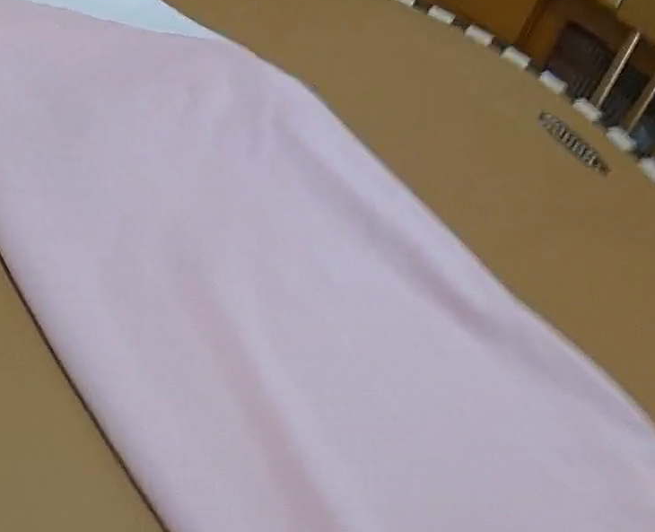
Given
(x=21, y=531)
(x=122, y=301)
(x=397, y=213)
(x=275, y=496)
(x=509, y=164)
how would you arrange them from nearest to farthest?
1. (x=21, y=531)
2. (x=275, y=496)
3. (x=122, y=301)
4. (x=397, y=213)
5. (x=509, y=164)

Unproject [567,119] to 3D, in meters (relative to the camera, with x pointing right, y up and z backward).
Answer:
(0.217, 0.141, -0.580)

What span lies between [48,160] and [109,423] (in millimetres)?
152

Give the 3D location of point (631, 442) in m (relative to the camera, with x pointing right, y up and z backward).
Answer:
(0.151, -0.080, -0.300)

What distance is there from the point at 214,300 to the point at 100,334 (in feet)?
0.168

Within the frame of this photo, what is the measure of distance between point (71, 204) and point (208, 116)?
10.8 cm

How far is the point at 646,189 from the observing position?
0.542 meters

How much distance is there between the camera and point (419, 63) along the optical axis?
54.4 centimetres

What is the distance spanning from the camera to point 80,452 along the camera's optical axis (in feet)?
0.689

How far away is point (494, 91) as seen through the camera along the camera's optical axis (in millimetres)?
559

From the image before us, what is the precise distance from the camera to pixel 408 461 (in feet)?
0.816

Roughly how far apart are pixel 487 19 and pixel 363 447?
3.025ft

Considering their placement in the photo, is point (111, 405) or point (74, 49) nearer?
point (111, 405)

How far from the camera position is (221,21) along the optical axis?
489mm

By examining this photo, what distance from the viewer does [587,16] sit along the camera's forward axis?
90.3cm

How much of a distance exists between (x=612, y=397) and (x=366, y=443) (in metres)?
0.147

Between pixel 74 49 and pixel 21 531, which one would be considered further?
pixel 74 49

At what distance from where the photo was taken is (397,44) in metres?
0.562

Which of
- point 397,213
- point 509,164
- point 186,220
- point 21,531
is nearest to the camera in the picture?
point 21,531

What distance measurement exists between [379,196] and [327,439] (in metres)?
0.163

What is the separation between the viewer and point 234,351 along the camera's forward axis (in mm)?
260

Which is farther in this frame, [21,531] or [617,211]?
[617,211]

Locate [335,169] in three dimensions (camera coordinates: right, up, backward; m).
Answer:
(0.005, 0.055, -0.375)
